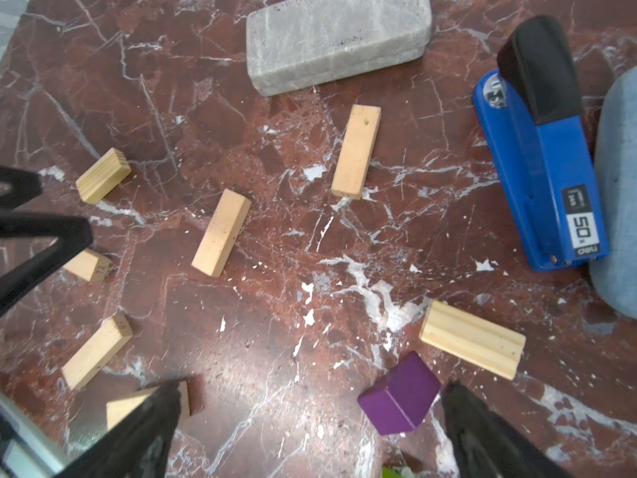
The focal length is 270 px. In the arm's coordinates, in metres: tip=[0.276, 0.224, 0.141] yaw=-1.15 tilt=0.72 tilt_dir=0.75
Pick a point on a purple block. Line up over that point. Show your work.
Purple block: at (396, 402)
Spot straight below the gripper: (350, 340)
Gap right in the image ≈ 0.034 m
Gap up in the image ≈ -0.033 m
Image right, in the arm's axes = (cos(yaw), sin(yaw)) = (cos(-1.15), sin(-1.15)) = (0.408, -0.913)
Image up, in the arm's axes = (-sin(yaw), cos(yaw)) = (0.913, 0.408)
Move = gap right × image right + gap up × image up = 0.034 × (0.408, -0.913) + (-0.033) × (0.913, 0.408) = (-0.016, -0.045) m
New position = tip + move = (0.276, 0.224) + (-0.016, -0.045) = (0.260, 0.179) m
Distance to move = √((-0.016)² + (-0.045)²) = 0.048 m
Lined up before the move (within 0.02 m)? 0.048 ≥ 0.02, so no
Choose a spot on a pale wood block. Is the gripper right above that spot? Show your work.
Pale wood block: at (351, 170)
Spot straight below the gripper: (350, 340)
Gap right in the image ≈ 0.008 m
Gap up in the image ≈ 0.131 m
Image right, in the arm's axes = (cos(yaw), sin(yaw)) = (cos(-1.15), sin(-1.15)) = (0.408, -0.913)
Image up, in the arm's axes = (-sin(yaw), cos(yaw)) = (0.913, 0.408)
Move = gap right × image right + gap up × image up = 0.008 × (0.408, -0.913) + 0.131 × (0.913, 0.408) = (0.123, 0.046) m
New position = tip + move = (0.276, 0.224) + (0.123, 0.046) = (0.399, 0.270) m
Distance to move = √(0.123² + 0.046²) = 0.131 m
Lined up (within 0.02 m)? 0.131 ≥ 0.02, so no
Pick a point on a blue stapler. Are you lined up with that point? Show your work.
Blue stapler: at (526, 96)
Spot straight below the gripper: (350, 340)
Gap right in the image ≈ 0.122 m
Gap up in the image ≈ 0.145 m
Image right, in the arm's axes = (cos(yaw), sin(yaw)) = (cos(-1.15), sin(-1.15)) = (0.408, -0.913)
Image up, in the arm's axes = (-sin(yaw), cos(yaw)) = (0.913, 0.408)
Move = gap right × image right + gap up × image up = 0.122 × (0.408, -0.913) + 0.145 × (0.913, 0.408) = (0.182, -0.052) m
New position = tip + move = (0.276, 0.224) + (0.182, -0.052) = (0.458, 0.172) m
Distance to move = √(0.182² + (-0.052)²) = 0.189 m
Lined up (within 0.02 m)? 0.189 ≥ 0.02, so no
